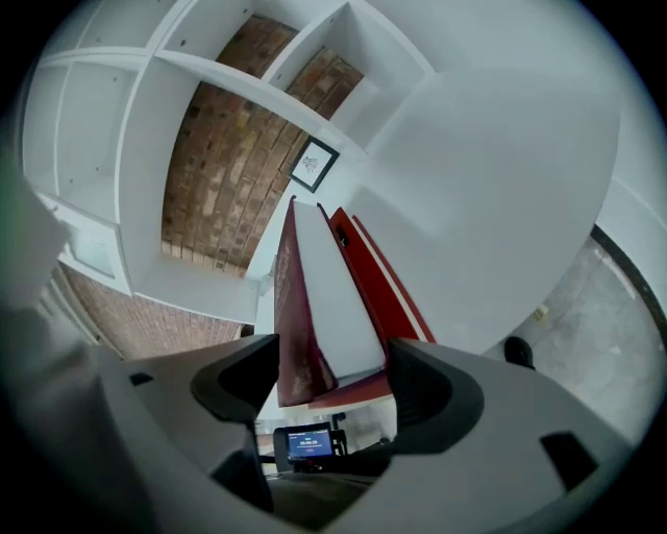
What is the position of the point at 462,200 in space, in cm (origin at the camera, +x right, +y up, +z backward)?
(13.3, 6.3, -12.7)

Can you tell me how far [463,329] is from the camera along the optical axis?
0.101 metres

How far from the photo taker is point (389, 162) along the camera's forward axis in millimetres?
235

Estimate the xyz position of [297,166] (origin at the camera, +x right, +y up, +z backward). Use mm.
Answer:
(-107, 314, -461)

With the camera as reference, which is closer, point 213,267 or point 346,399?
point 346,399

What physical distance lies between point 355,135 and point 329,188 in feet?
0.537

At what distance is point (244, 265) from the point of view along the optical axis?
2.521ft

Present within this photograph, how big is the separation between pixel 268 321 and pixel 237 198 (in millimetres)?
483

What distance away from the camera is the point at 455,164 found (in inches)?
5.41

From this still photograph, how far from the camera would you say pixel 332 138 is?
0.303m

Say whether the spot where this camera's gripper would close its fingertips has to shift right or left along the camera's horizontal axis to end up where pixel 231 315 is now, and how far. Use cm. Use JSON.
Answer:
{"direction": "left", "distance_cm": 39.2}

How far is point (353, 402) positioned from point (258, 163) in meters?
0.679

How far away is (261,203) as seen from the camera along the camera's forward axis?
1.946 feet

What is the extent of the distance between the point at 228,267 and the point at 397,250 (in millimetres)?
838

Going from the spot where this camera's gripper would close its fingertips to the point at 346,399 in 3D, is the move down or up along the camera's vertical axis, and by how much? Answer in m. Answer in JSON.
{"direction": "down", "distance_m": 0.080}

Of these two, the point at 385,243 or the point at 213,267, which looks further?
the point at 213,267

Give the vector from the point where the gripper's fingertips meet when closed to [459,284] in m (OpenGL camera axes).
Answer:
(0.118, 0.035, -0.008)

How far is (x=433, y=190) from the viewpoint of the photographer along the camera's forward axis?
15.8 cm

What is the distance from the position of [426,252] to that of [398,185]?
0.384 ft

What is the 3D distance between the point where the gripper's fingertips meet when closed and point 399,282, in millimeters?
105

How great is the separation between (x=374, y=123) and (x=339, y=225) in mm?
309

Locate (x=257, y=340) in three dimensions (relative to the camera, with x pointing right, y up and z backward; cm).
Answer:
(-3.8, -4.0, -7.4)

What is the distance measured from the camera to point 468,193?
12.2cm

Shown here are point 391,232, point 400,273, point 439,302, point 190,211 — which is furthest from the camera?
point 190,211

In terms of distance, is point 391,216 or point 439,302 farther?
point 391,216

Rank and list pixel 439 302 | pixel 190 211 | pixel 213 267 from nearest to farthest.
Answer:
pixel 439 302
pixel 190 211
pixel 213 267

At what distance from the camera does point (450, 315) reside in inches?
4.46
